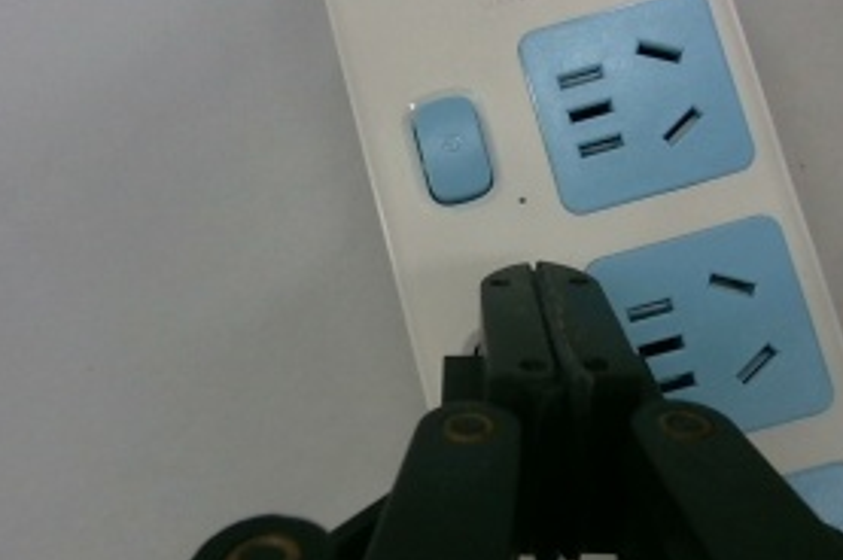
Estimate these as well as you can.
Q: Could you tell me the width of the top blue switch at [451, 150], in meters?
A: 0.011 meters.
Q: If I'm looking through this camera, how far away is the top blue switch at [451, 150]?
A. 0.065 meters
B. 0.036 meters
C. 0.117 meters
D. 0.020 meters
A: C
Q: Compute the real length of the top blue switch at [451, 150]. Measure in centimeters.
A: 1.9 centimeters.
